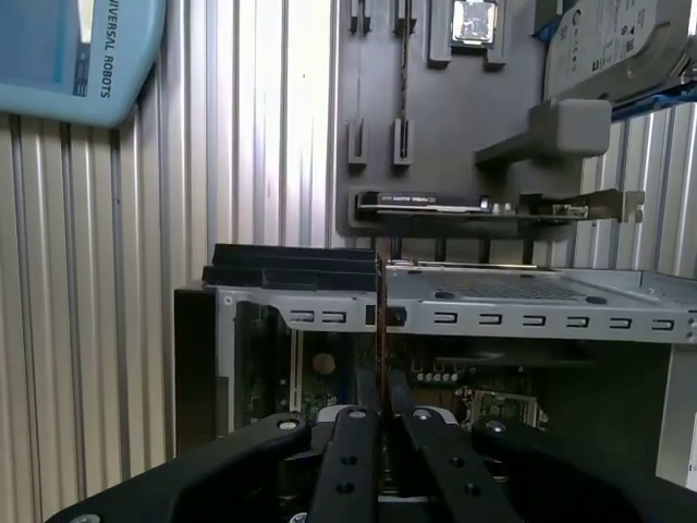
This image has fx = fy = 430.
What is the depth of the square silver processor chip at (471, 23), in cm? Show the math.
Actual size: about 3.5 cm
Edge pixels: (452, 23), (496, 23)
Size in pixels = 496 - 452 = 44 px
Depth = focal length * actual size / size in pixels = 430 * 3.5 / 44 = 34.2 cm
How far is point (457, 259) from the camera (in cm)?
37.8
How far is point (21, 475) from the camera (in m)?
0.386
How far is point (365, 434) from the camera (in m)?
0.103
